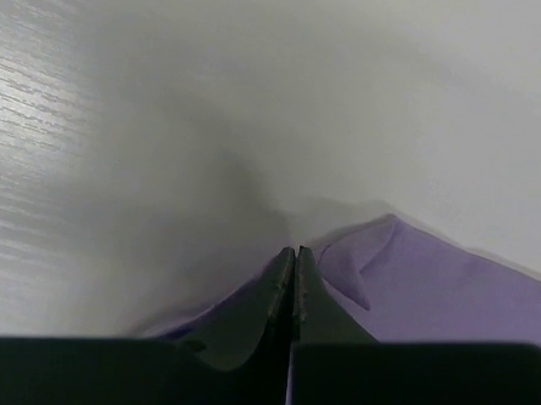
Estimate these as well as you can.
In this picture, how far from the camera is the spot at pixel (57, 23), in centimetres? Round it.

14

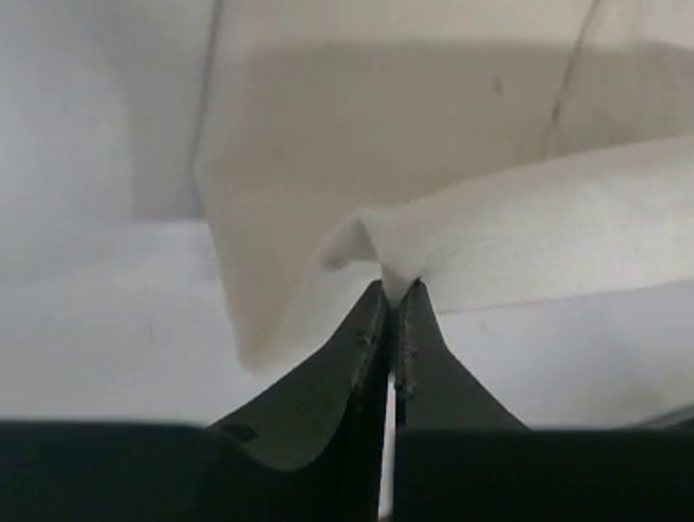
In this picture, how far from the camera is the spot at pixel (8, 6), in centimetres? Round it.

18

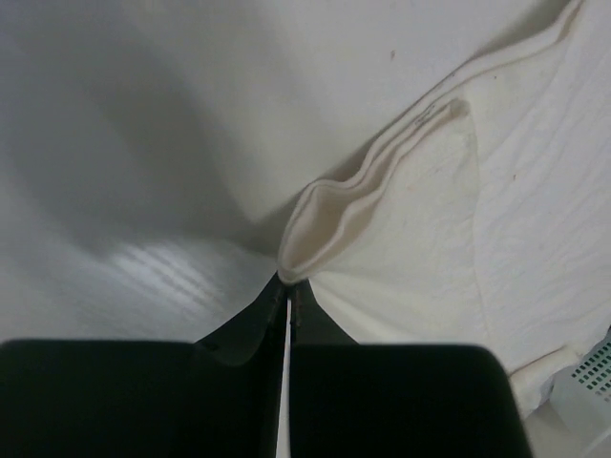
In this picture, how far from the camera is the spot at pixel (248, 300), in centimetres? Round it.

16

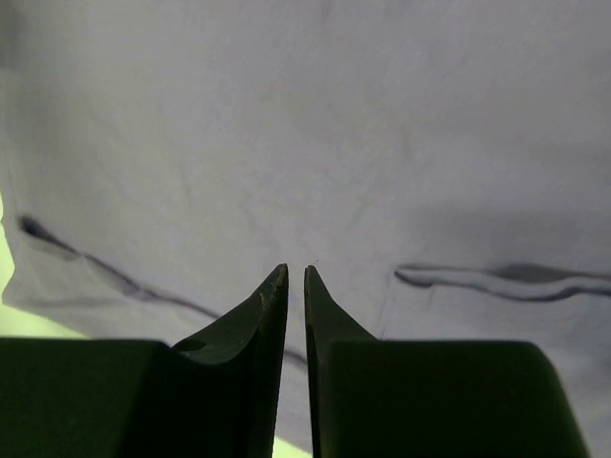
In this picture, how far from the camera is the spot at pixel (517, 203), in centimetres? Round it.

20

